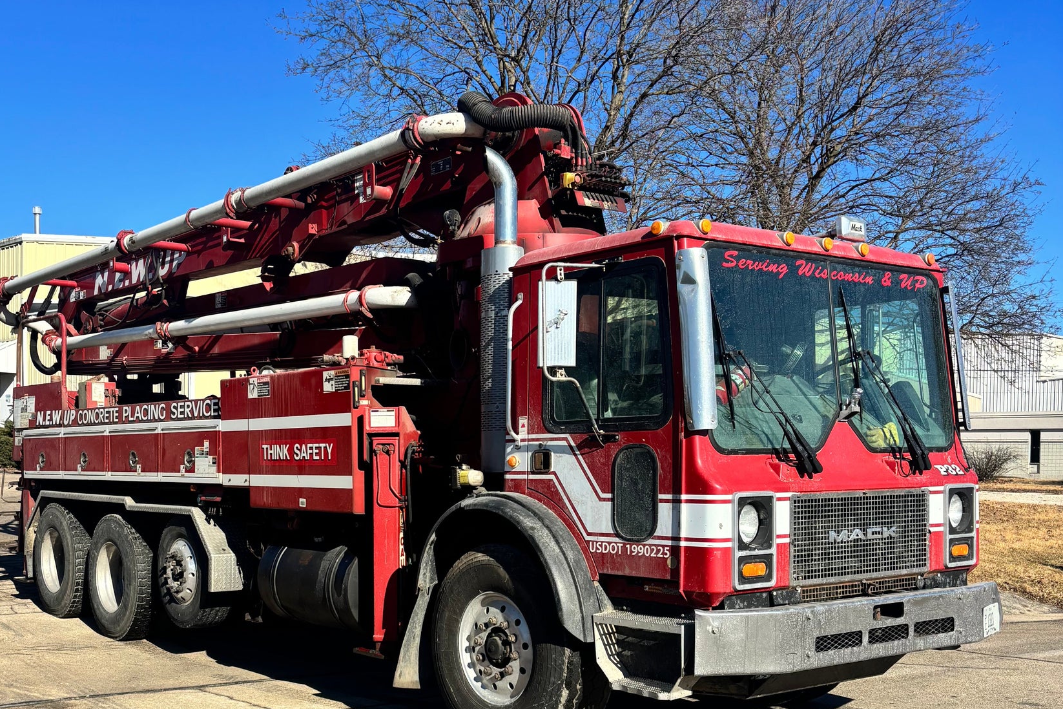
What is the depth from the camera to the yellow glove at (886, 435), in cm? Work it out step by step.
Edge pixels: (864, 435), (900, 435)
Real span across the line of sight ~ 19.5 cm
Apparent span = 900 - 864 = 36 px
Focal length ~ 1240 px
Depth = focal length * real span / apparent span = 1240 * 19.5 / 36 = 671.7 cm
